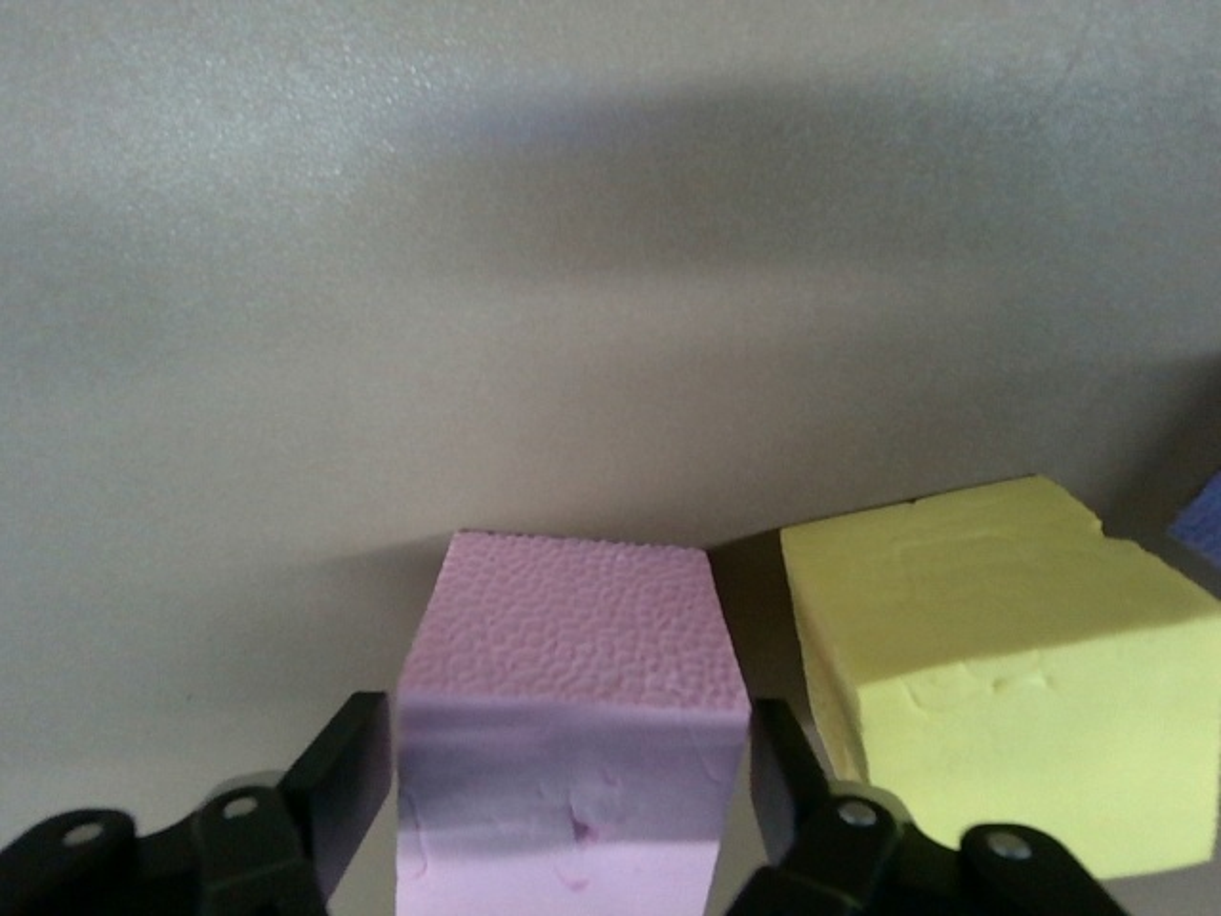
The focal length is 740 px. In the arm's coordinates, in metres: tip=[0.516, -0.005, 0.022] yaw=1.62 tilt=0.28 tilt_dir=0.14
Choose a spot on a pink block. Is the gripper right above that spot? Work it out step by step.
Pink block: at (573, 628)
Spot straight below the gripper: (570, 745)
Error right in the picture ≈ 0.003 m
Error up in the picture ≈ 0.036 m
Picture right, in the arm's axes = (cos(yaw), sin(yaw)) = (cos(1.62), sin(1.62)) = (-0.049, 0.999)
Picture up, in the arm's axes = (-sin(yaw), cos(yaw)) = (-0.999, -0.049)
Move = error right × picture right + error up × picture up = 0.003 × (-0.049, 0.999) + 0.036 × (-0.999, -0.049) = (-0.036, 0.001) m
New position = tip + move = (0.516, -0.005) + (-0.036, 0.001) = (0.480, -0.004) m
Length of the move = √((-0.036)² + 0.001²) = 0.036 m
Lined up (within 0.02 m)? 0.036 ≥ 0.02, so no
